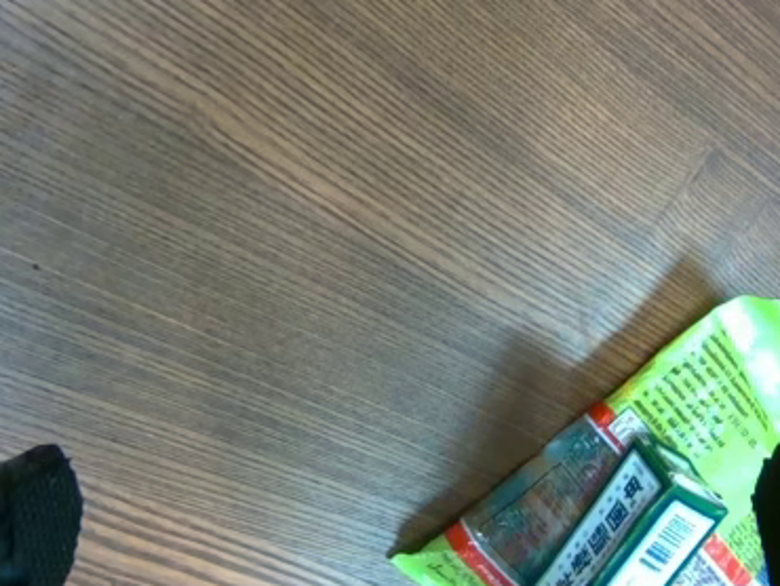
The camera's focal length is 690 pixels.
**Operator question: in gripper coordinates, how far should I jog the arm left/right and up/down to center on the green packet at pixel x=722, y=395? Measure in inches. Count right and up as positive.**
4.7, -4.0

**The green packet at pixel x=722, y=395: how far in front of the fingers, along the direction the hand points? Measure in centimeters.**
14.6

